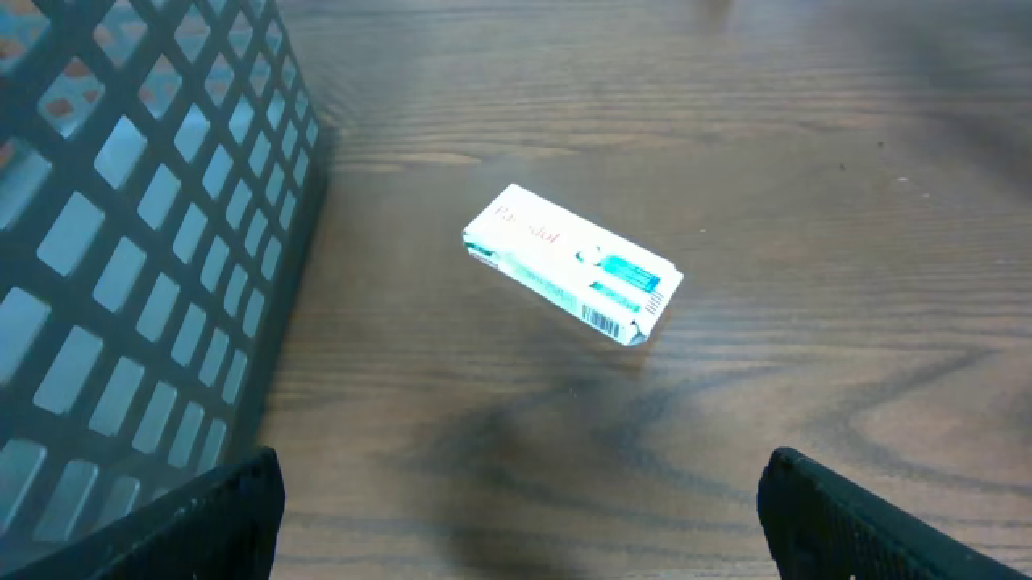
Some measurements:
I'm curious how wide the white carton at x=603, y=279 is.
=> About 2.1in.
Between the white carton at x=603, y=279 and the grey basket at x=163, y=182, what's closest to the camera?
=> The grey basket is nearer the lens.
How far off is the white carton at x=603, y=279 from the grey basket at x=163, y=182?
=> It's about 8.4in.
